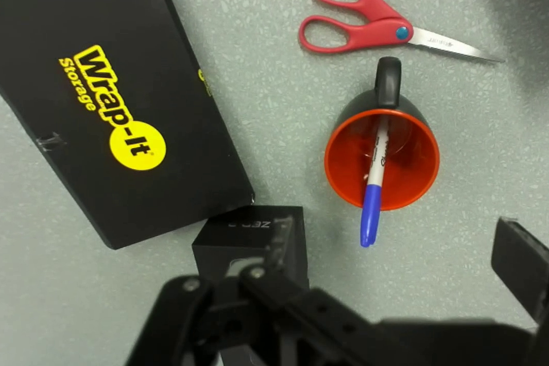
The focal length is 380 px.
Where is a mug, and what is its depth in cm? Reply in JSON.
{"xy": [410, 160], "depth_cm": 35.1}
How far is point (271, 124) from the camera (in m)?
0.381
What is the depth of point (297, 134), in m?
0.383
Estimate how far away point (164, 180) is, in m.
0.384
